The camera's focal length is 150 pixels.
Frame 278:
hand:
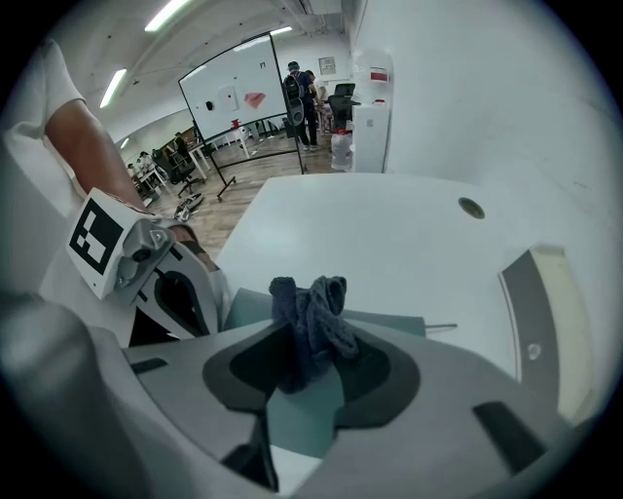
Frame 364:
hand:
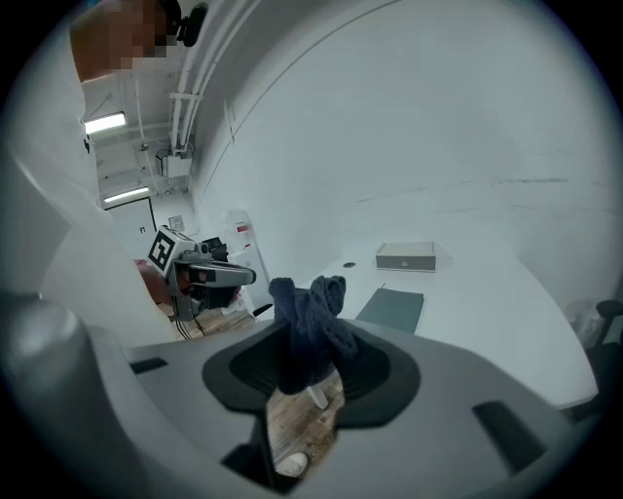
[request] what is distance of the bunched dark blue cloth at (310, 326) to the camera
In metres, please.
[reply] 0.094
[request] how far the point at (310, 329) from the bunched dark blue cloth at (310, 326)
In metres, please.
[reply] 0.002
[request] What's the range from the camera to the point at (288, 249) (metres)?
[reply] 1.205
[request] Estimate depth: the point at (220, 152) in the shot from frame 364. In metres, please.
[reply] 1.541
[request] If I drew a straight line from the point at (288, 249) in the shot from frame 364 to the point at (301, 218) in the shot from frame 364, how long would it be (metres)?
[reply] 0.314
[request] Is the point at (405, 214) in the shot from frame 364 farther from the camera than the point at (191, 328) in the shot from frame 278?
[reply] Yes
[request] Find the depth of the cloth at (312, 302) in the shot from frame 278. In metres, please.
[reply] 0.096
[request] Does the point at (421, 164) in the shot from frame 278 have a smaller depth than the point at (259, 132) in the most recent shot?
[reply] Yes
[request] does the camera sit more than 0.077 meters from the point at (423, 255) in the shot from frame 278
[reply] Yes
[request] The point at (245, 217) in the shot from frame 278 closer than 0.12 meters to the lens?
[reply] No
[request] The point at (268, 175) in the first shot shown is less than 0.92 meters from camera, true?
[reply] No
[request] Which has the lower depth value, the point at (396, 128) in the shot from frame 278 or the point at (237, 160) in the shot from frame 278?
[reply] point at (396, 128) in the shot from frame 278
